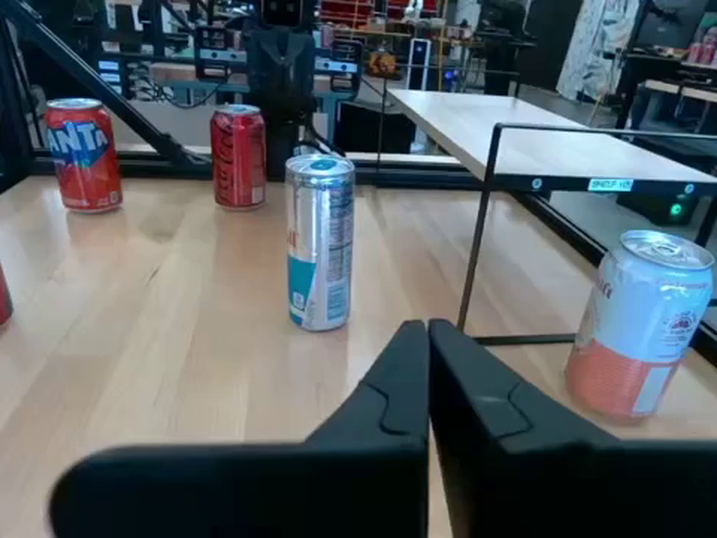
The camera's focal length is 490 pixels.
(1) If the photo were rotated 360 degrees, which side would the silver lid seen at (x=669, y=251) end up on, right or left?
Solution: right
(2) To keep clear of the silver lid, should the operator jog the gripper to the left or right, as seen in the camera image?
Solution: left
